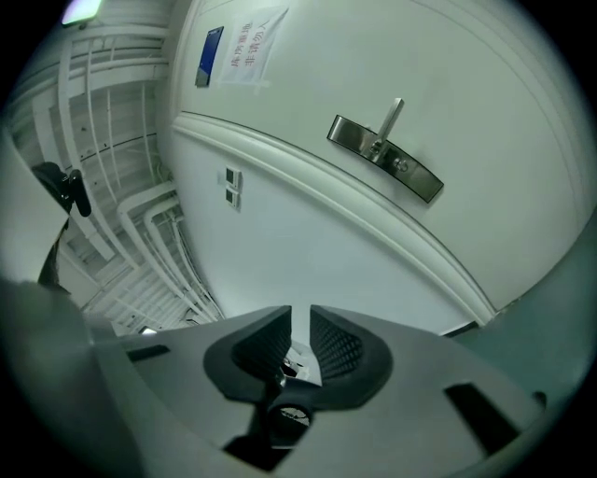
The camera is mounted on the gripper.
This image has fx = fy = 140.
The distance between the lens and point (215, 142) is 44.6 centimeters.
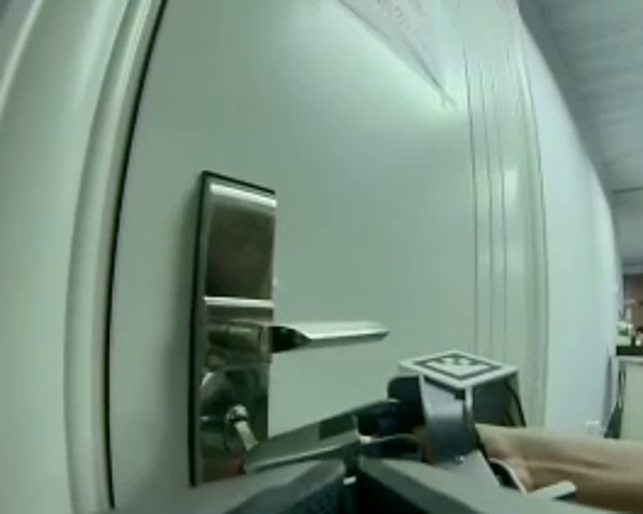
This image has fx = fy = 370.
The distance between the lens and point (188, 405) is 25.1 centimeters.
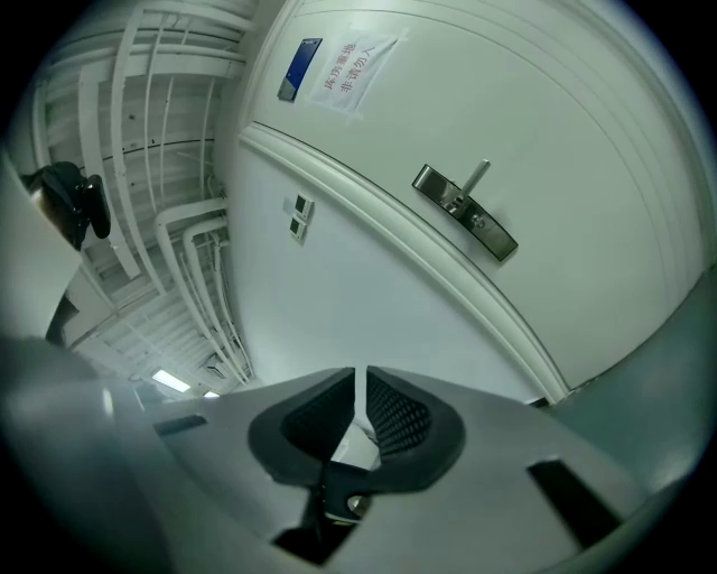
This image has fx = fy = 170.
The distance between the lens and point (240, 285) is 129.7 centimeters.
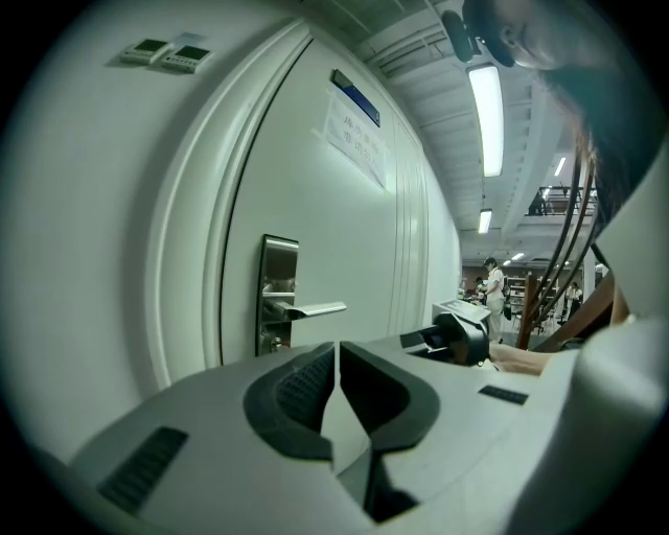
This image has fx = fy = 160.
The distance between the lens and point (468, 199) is 192.8 centimeters.
